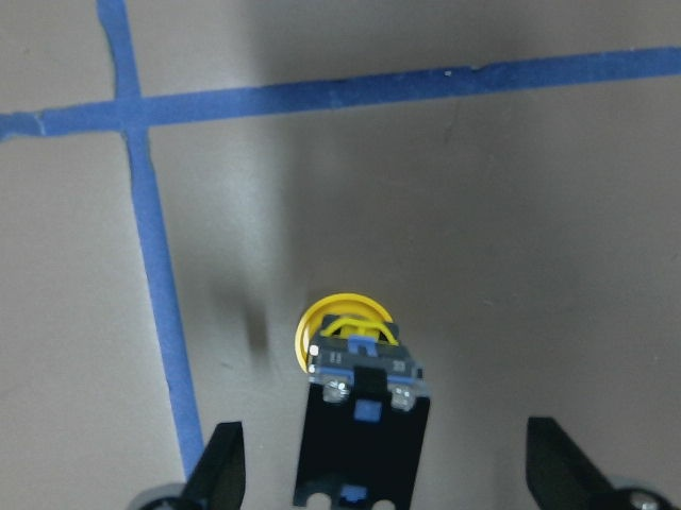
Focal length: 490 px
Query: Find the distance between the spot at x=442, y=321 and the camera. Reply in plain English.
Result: Somewhere near 0.193 meters.
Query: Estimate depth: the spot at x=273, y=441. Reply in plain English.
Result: Roughly 0.199 meters from the viewpoint.
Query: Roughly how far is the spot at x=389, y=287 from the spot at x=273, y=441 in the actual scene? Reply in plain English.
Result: approx 0.079 meters
